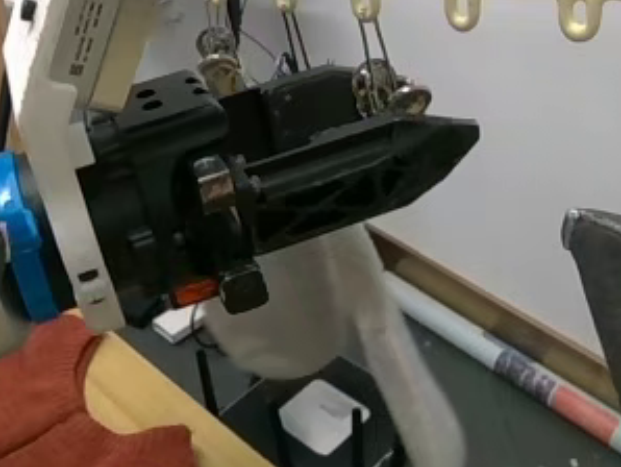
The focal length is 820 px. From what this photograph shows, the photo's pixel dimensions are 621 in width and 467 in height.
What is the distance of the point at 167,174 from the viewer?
0.222 meters

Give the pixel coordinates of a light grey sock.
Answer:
[376,328]

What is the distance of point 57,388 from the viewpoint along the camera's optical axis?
1.504 feet

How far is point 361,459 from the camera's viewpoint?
114.5 centimetres

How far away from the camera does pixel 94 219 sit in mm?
216

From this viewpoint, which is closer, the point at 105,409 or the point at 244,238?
the point at 244,238

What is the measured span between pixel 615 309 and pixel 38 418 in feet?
1.309

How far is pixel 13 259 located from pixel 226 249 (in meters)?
0.059

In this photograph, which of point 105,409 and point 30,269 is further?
point 105,409

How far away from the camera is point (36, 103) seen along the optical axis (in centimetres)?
19.3

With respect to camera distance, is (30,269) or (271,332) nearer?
(30,269)

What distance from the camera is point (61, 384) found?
1.513ft

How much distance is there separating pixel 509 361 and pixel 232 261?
125.4cm

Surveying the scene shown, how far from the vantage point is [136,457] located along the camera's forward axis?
417mm

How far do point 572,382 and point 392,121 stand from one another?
48.90 inches

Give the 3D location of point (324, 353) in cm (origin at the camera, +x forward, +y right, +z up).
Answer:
(31.1, 0.4, -4.4)

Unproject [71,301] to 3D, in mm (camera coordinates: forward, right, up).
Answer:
(228, -68, -19)

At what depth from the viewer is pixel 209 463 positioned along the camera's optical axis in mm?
425
